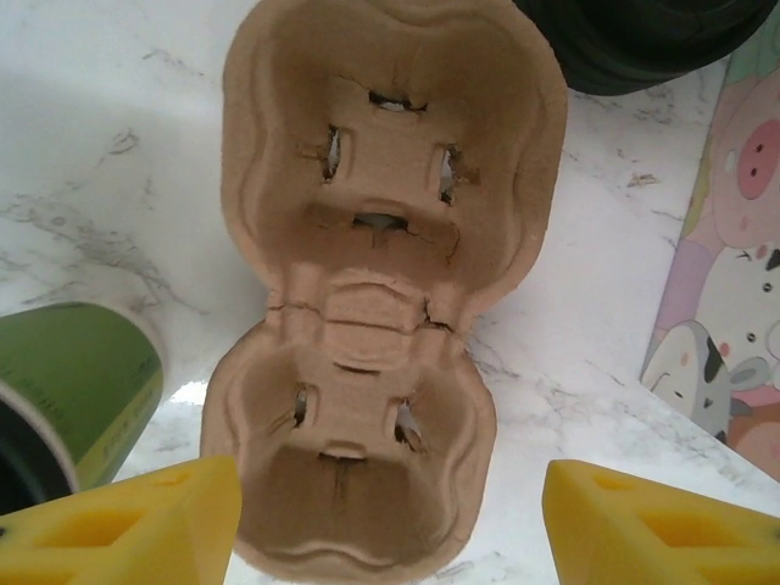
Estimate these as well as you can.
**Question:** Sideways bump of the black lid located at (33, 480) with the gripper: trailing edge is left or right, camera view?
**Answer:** right

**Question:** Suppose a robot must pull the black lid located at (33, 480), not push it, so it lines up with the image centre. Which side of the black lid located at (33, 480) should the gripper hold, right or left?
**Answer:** right

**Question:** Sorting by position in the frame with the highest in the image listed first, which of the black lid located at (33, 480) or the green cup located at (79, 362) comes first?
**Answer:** the green cup

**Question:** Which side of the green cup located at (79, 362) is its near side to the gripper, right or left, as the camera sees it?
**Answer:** right

